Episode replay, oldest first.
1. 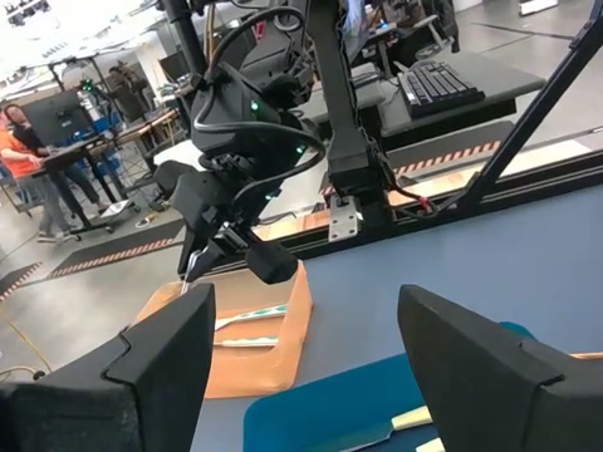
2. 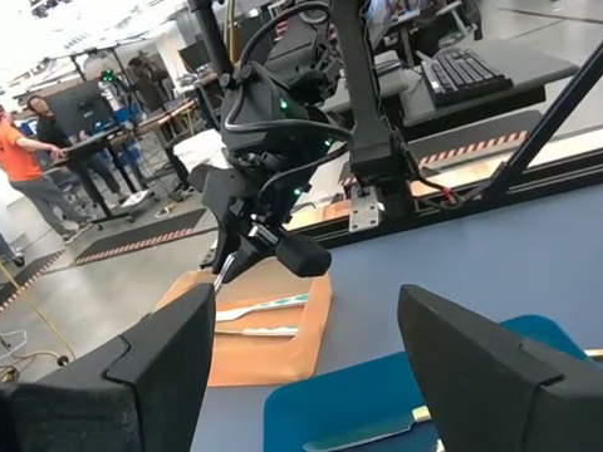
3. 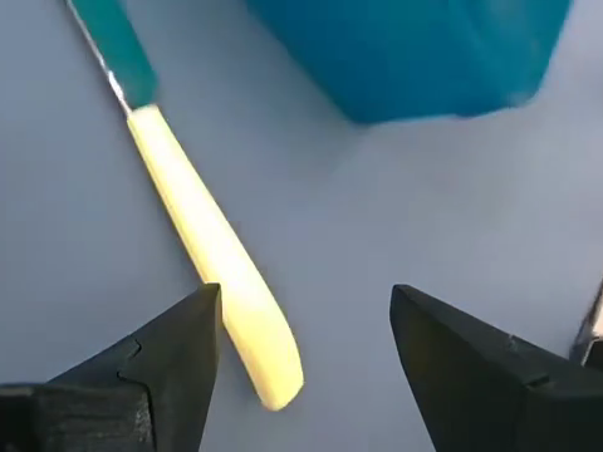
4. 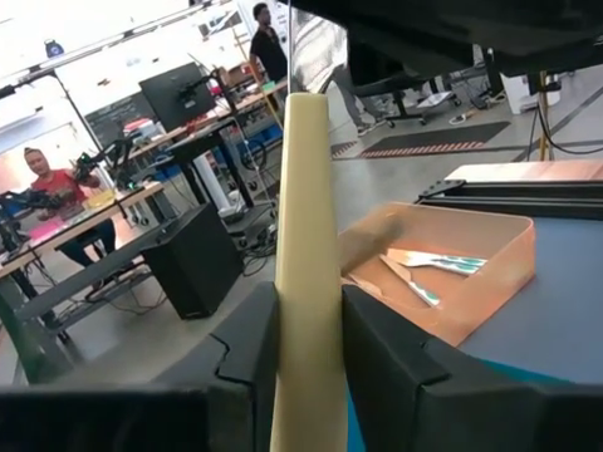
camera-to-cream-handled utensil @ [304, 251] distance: 10.0 centimeters
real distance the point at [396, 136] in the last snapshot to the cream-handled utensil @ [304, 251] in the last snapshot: 459.5 centimeters
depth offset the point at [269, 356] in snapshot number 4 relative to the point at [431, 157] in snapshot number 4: -343.6 centimeters
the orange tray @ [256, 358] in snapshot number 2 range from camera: 48.4 centimeters
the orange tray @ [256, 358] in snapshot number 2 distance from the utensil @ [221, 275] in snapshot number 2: 11.1 centimeters
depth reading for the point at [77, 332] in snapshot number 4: 319.9 centimeters
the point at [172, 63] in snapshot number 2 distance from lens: 493.3 centimeters
